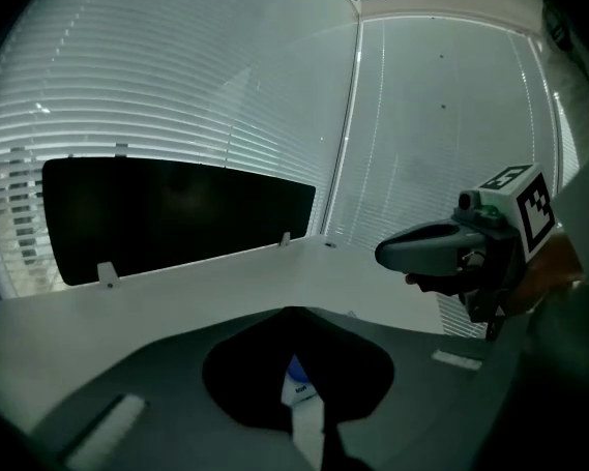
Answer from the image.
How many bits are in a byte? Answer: Eight bits
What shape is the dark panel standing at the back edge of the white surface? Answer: It is a long rectangle with rounded corners.
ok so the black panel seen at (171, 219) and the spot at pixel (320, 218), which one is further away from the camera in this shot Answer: The spot at pixel (320, 218).
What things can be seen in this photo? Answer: There are window blinds, a black panel, a white tabletop, and a hand-held device with black-and-white square markers on it.
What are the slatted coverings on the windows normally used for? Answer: They are normally used to block or control the light coming through a window.
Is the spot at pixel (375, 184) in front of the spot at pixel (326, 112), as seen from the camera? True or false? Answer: False.
